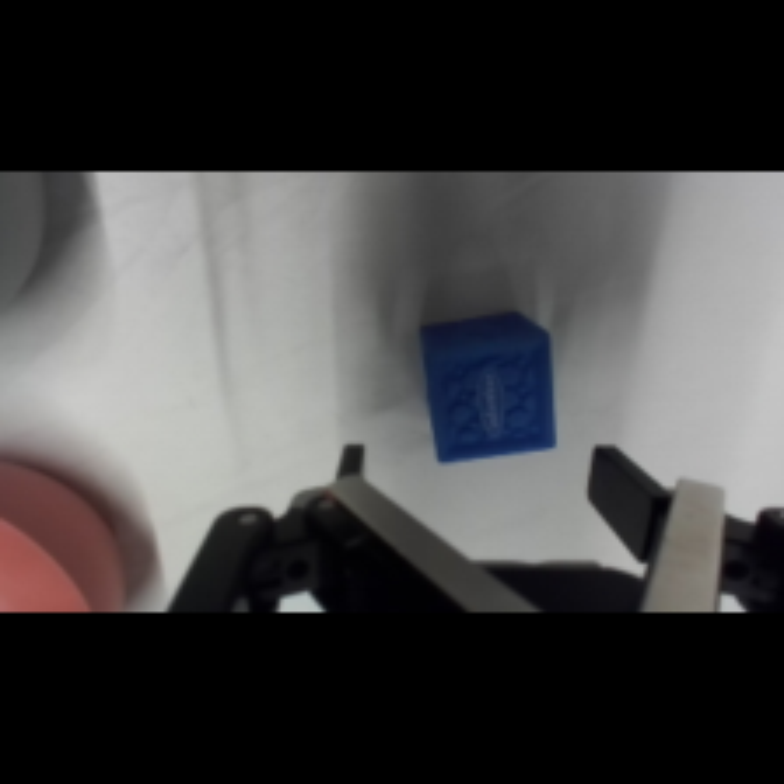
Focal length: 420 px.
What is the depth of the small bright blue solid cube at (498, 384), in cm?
17.3
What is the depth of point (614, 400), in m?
0.233
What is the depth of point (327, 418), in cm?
24.3
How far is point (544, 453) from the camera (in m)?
0.245
